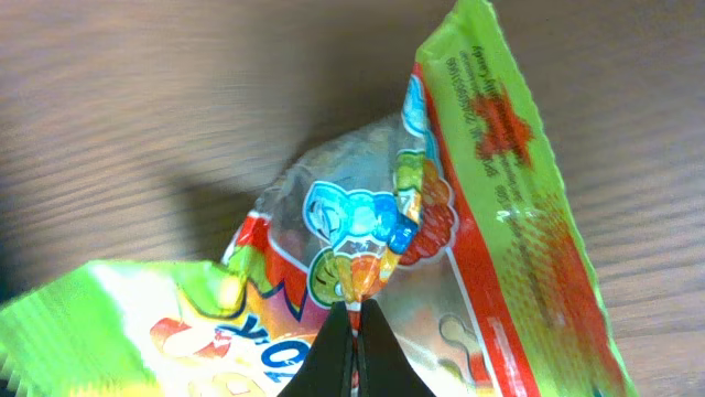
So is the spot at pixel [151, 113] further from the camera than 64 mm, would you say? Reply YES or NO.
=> YES
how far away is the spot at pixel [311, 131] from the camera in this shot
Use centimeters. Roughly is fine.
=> 12 cm
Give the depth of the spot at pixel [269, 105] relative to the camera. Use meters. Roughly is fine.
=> 0.12 m
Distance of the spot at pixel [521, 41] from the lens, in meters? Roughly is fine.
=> 0.11 m
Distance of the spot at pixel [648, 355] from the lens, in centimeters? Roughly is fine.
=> 13 cm
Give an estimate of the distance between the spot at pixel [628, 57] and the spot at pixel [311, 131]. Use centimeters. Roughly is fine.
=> 10 cm
